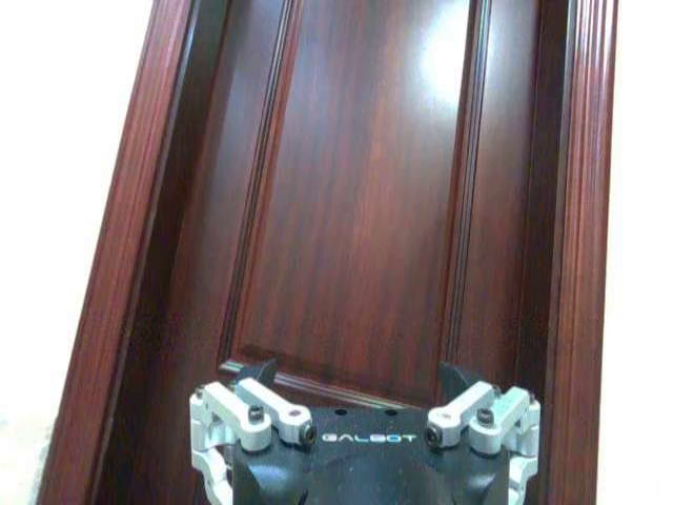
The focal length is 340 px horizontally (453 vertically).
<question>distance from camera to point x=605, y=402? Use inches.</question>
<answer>20.6 inches</answer>
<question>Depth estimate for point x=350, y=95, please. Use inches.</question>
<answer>27.5 inches</answer>
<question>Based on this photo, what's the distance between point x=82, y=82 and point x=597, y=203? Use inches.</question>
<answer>34.7 inches</answer>
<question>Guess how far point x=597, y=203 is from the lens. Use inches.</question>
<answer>21.7 inches</answer>
